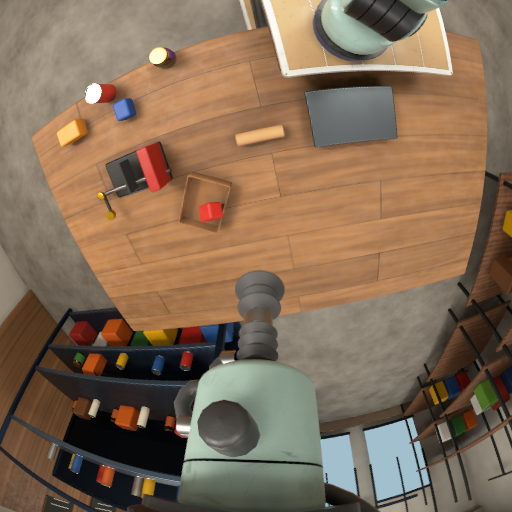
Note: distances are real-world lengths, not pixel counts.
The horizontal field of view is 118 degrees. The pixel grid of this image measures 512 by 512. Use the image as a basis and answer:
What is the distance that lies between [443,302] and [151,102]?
297.8 centimetres

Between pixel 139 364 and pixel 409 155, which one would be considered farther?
pixel 139 364

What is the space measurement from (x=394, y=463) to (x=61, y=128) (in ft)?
18.261

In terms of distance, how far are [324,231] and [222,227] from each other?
0.341 metres

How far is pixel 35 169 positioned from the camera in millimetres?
1417

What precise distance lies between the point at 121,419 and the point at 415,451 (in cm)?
465.0

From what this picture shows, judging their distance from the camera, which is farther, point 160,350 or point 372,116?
point 160,350

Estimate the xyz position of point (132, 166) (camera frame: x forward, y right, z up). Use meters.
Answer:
(0.681, -0.390, 0.282)

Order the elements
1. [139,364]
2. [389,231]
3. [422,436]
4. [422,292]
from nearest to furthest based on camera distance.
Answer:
[389,231] → [139,364] → [422,292] → [422,436]

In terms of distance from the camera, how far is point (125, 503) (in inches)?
42.54

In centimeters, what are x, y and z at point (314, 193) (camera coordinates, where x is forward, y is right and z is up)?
(73.9, 18.1, 19.4)

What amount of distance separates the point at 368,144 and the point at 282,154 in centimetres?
26.7

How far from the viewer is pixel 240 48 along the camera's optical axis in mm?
505

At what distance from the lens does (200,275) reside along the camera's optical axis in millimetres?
921

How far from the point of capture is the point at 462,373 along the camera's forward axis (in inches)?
101.84

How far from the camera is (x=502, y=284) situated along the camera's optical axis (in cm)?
135.4

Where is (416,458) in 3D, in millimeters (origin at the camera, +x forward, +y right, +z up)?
(2652, 2818, -3555)

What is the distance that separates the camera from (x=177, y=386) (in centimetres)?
132.8

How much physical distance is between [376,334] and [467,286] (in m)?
1.201

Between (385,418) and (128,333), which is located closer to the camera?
(128,333)

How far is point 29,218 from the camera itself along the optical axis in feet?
5.462

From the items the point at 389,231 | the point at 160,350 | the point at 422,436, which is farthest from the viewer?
the point at 422,436

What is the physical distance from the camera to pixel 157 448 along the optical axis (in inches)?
61.31
